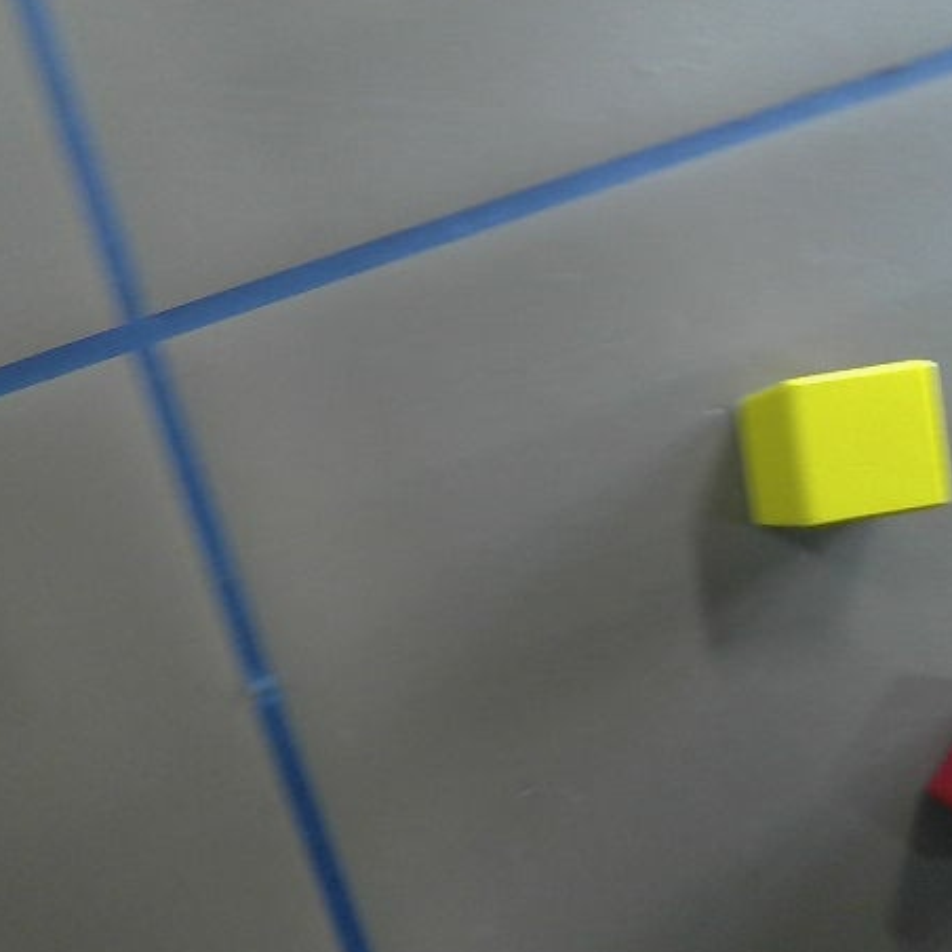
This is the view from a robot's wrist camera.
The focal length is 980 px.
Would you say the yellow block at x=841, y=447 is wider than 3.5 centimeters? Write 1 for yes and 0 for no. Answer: 1
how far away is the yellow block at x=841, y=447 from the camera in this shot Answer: 31.8 centimeters.
